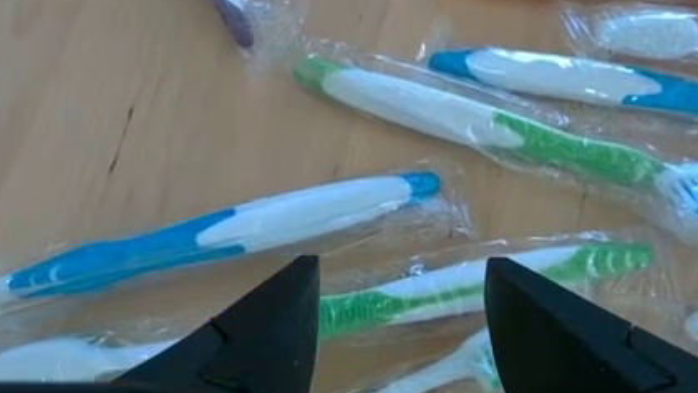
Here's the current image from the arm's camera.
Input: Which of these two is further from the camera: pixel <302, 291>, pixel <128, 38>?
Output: pixel <128, 38>
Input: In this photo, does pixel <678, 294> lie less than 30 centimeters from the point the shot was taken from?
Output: Yes.
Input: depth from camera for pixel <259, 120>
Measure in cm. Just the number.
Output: 16.3
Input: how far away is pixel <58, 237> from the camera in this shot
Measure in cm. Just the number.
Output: 15.2
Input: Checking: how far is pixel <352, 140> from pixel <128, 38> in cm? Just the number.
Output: 7.7
